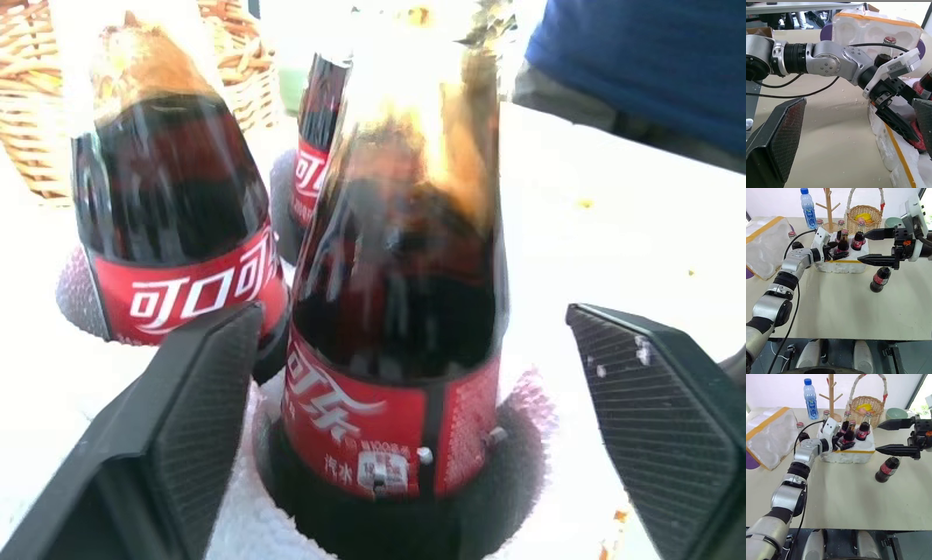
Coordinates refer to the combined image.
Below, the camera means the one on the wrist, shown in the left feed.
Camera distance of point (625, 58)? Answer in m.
Approximately 0.526 meters.
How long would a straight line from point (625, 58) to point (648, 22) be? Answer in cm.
My estimate is 4.0 centimeters.
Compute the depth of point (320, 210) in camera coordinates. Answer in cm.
About 9.2 centimeters.
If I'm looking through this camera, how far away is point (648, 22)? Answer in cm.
I'd say 49.4 centimeters.
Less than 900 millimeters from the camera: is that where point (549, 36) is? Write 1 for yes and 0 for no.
1
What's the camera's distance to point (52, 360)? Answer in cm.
I'd say 11.0 centimeters.
